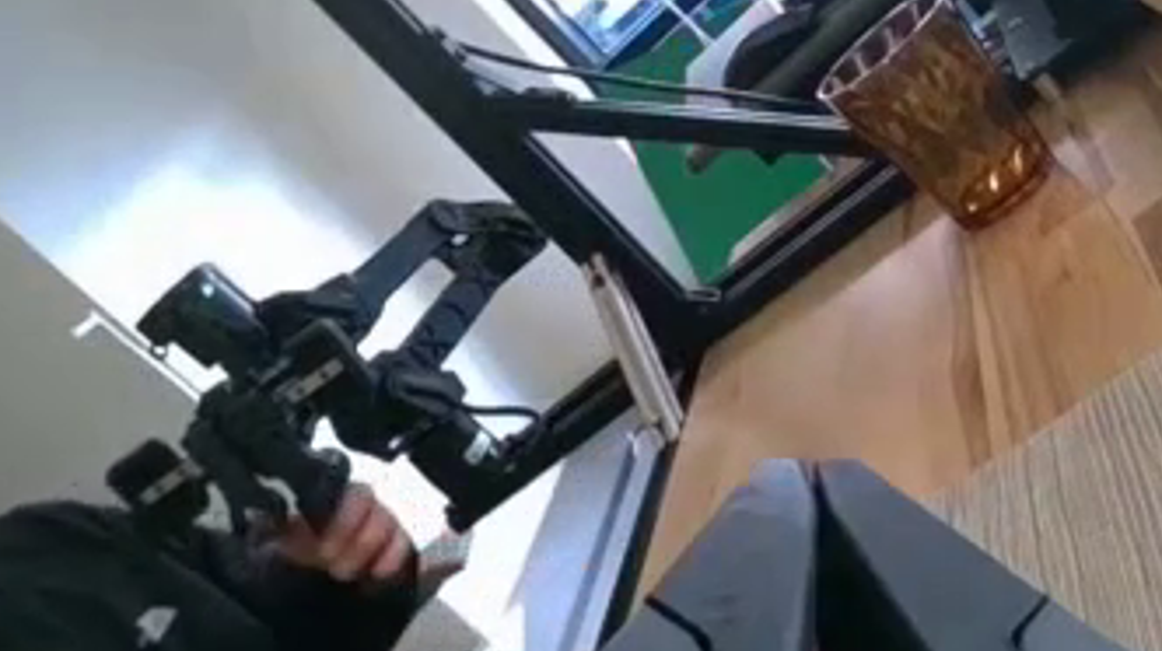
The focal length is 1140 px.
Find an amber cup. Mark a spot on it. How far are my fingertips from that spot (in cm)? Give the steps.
Where the fingertips would meet: pixel (827, 498), depth ~ 10.9 cm
Amber cup: pixel (915, 89), depth ~ 61.0 cm
Ahead = object depth - fingertip depth = 61.0 - 10.9 = 50.1 cm
Right of the fingertips ~ 9.6 cm
Down from the fingertips ~ -13.4 cm
Distance = sqrt(ahead**2 + right**2 + down**2) = sqrt(50.1**2 + 9.6**2 + (-13.4)**2) = 52.7 cm
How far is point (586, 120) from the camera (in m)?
0.762
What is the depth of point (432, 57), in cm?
74.7
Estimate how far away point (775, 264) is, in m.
0.817
